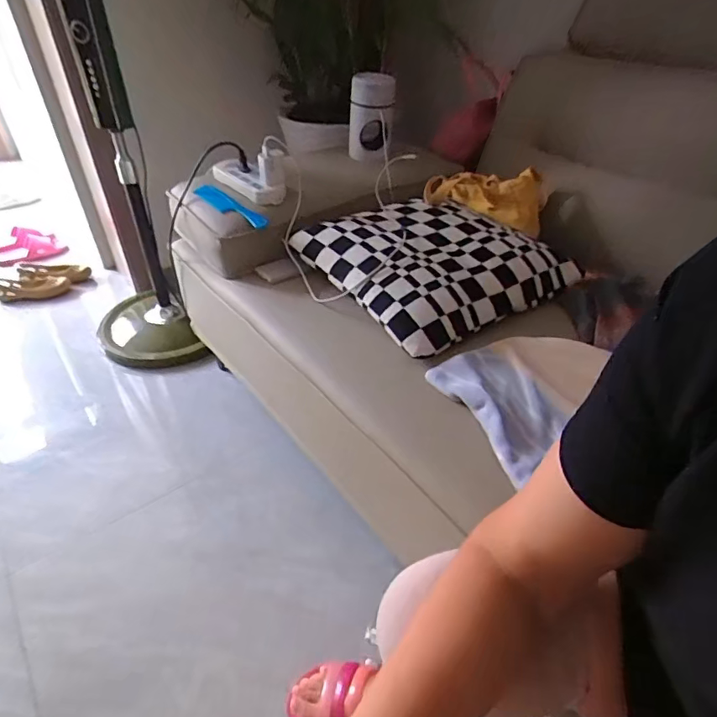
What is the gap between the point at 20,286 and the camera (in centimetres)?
168.2

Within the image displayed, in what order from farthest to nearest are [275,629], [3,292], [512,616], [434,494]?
[3,292], [275,629], [434,494], [512,616]

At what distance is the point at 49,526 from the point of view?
992 mm

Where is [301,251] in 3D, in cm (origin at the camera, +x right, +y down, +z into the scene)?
(-11.2, -21.1, 96.4)

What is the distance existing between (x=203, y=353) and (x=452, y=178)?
0.82 metres

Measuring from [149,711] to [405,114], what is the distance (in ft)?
4.82

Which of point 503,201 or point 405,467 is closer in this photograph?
point 405,467

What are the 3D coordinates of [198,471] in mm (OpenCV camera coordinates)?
(-357, 252, 1093)

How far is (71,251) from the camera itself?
1951mm

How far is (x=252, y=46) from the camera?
4.664 feet

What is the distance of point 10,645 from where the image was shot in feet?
2.71

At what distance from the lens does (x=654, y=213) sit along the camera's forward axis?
1.17m

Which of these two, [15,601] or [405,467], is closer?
[405,467]

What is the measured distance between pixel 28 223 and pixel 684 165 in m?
2.72

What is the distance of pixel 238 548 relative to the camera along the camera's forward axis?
976mm

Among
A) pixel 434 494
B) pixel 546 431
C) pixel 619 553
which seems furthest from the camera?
pixel 546 431

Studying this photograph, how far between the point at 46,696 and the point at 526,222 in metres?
1.21

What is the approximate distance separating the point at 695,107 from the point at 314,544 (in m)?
1.18

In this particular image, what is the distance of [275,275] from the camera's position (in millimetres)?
990

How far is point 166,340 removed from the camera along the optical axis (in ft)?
4.84

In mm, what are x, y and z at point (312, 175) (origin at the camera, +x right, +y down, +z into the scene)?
(-106, -426, 1138)

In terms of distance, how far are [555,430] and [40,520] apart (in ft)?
3.30
